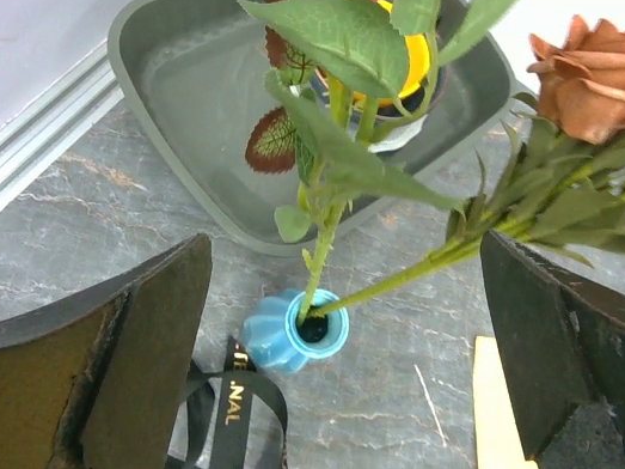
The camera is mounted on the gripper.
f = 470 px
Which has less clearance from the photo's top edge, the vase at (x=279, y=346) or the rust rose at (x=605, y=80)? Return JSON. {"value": "the rust rose"}
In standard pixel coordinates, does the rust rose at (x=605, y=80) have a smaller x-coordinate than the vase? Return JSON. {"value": "no"}
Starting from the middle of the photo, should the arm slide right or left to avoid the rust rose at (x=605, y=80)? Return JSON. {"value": "left"}
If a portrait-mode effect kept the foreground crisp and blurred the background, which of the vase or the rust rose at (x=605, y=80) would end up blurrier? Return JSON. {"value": "the vase"}
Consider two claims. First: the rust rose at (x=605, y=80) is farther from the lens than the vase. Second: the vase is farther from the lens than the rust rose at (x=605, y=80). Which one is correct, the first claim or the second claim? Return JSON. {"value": "the second claim"}
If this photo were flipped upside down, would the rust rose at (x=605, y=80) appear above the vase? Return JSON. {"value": "no"}
